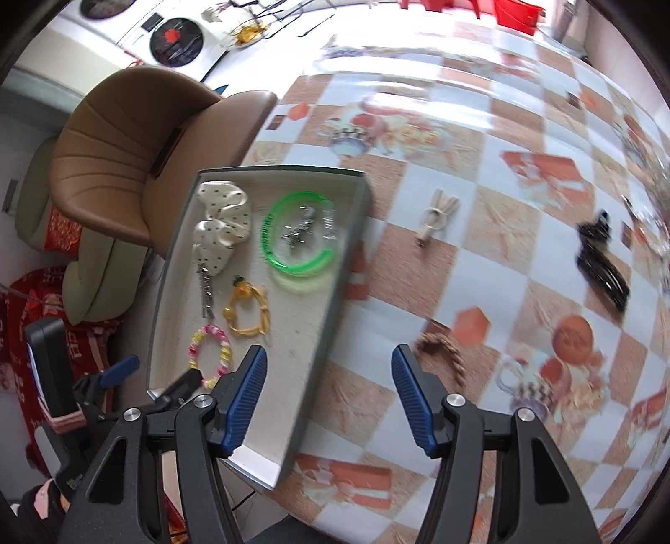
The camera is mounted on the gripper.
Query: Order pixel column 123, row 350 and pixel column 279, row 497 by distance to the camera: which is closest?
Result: pixel column 279, row 497
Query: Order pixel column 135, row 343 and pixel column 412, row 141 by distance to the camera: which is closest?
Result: pixel column 412, row 141
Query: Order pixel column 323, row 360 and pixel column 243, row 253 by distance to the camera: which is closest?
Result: pixel column 323, row 360
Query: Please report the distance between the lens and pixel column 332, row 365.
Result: 21.6 cm
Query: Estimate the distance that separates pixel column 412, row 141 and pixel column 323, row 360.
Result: 22.1 cm
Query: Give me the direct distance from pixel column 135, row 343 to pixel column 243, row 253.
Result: 153.8 cm
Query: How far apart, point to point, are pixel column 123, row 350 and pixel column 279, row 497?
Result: 173.7 cm
